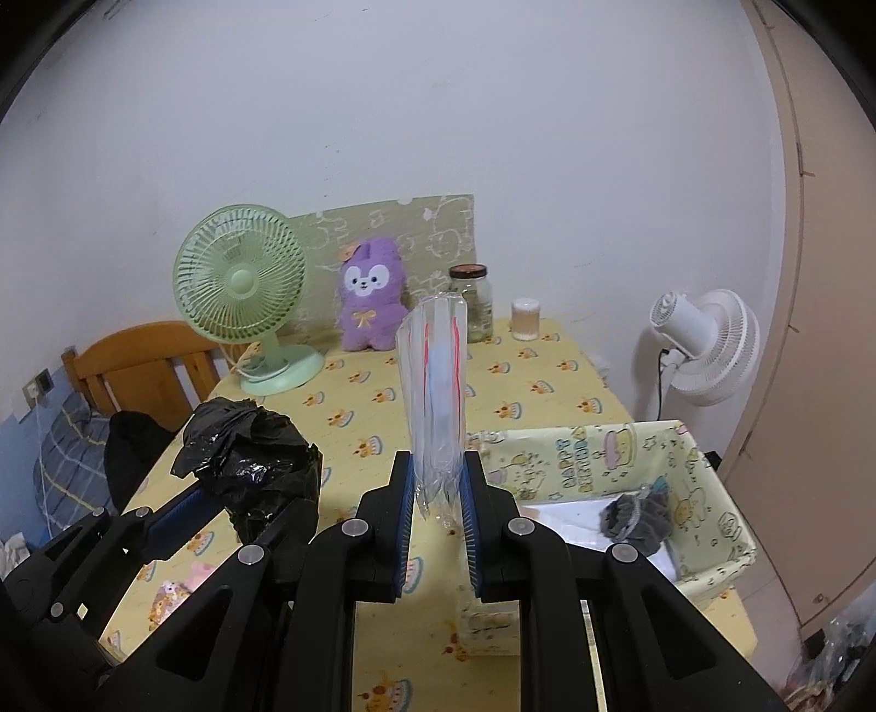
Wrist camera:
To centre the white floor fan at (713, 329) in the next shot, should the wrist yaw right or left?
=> right
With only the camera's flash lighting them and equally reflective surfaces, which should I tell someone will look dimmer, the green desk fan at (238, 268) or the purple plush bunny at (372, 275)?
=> the purple plush bunny
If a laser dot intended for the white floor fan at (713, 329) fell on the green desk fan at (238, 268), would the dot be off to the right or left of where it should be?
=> left
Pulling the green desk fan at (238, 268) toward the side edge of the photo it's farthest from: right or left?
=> right
